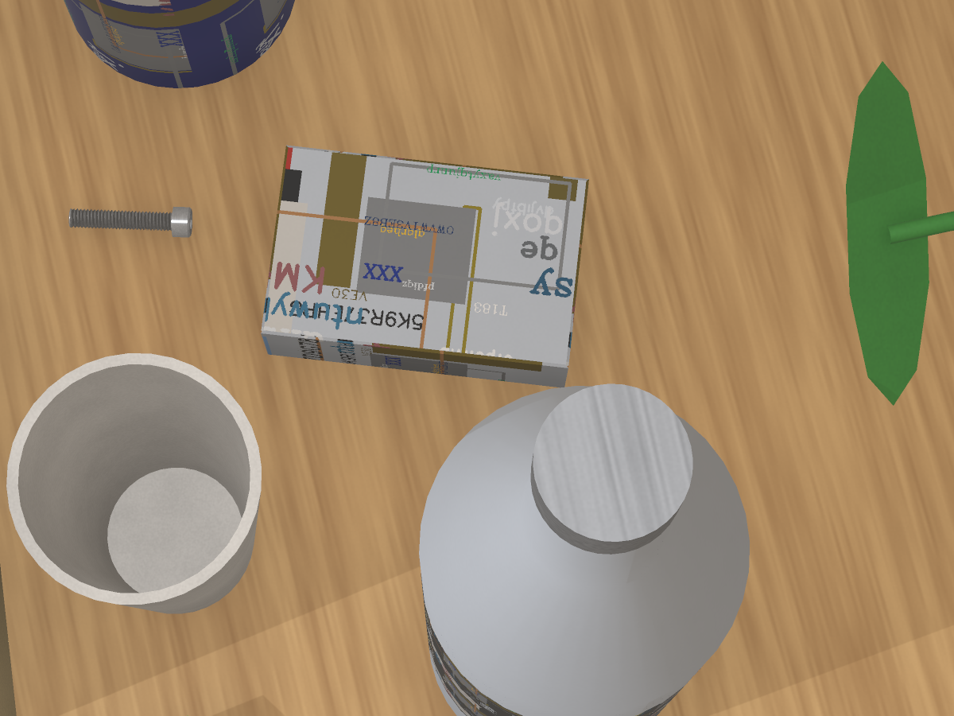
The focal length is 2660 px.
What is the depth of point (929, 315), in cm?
81.3
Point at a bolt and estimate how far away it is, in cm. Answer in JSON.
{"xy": [135, 220], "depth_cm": 81.1}
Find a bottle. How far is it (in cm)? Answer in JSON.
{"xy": [579, 557], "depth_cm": 52.4}
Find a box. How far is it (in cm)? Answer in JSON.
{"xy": [424, 266], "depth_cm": 78.3}
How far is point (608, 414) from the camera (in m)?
0.50
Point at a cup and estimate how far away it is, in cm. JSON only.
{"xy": [137, 484], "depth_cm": 79.6}
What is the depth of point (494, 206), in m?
0.79
